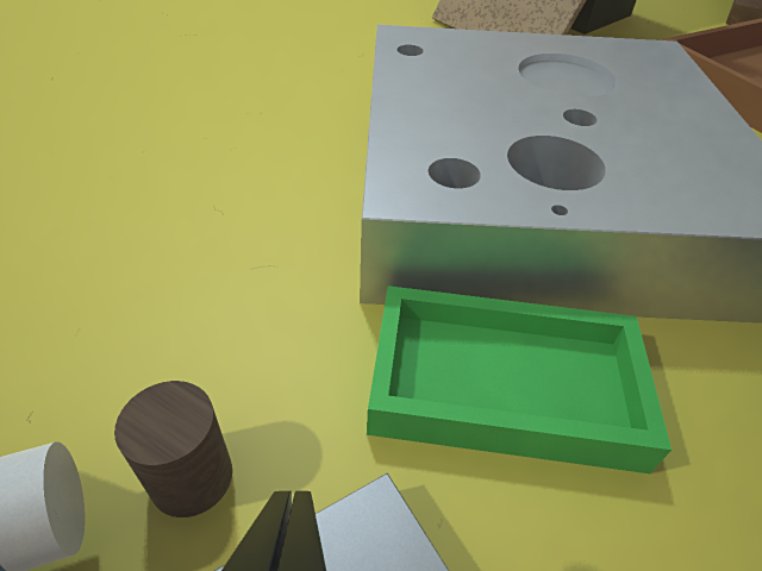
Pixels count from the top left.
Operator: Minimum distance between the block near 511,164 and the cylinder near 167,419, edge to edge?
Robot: 8.5 cm.
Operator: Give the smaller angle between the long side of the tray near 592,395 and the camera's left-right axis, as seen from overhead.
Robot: 7°.
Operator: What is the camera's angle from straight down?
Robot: 44°.
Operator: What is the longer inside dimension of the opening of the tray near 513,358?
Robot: 9.0 cm.
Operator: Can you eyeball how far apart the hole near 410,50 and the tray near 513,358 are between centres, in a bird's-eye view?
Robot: 20.0 cm.
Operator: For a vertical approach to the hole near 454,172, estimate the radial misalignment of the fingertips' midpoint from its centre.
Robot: 16.7 cm.
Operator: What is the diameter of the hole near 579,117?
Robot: 1.7 cm.
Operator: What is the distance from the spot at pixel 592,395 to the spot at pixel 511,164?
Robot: 11.6 cm.
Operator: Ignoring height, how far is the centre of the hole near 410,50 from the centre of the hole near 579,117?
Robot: 10.8 cm.
